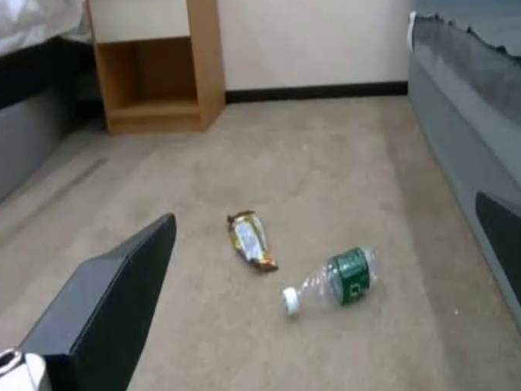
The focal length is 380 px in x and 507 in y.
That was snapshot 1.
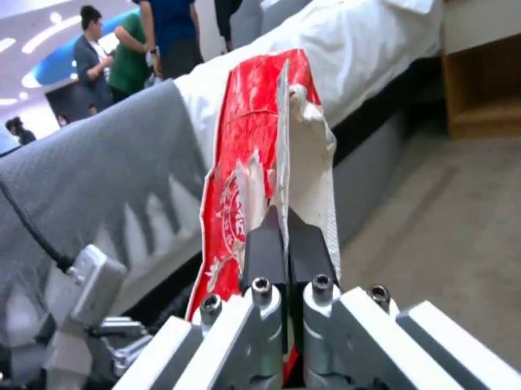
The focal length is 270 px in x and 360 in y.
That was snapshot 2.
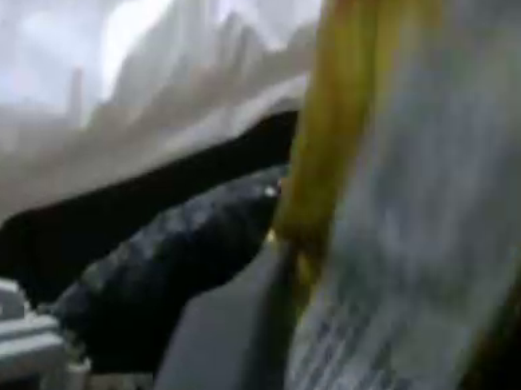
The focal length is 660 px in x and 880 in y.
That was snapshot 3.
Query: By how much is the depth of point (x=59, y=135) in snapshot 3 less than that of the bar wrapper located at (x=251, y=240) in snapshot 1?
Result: 280 mm
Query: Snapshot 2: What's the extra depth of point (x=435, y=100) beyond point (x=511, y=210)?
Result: 699 mm
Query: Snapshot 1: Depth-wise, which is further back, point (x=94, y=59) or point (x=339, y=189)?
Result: point (x=94, y=59)
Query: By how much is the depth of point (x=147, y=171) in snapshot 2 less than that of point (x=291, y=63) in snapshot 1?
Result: 1135 mm
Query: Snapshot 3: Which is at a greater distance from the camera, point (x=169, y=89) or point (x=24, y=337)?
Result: point (x=169, y=89)
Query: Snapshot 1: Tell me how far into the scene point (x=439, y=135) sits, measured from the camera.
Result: 921 mm
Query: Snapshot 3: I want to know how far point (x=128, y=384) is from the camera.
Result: 243 mm
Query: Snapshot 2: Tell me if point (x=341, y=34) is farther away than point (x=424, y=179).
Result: no
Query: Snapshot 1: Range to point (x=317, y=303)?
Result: 645 mm
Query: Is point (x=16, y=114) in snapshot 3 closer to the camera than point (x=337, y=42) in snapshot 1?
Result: yes
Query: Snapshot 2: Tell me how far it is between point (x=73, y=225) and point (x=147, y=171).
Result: 145 mm
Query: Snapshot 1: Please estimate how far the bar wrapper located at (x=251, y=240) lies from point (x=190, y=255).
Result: 133 mm
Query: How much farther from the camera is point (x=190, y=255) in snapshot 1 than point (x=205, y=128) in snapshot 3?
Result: 249 mm
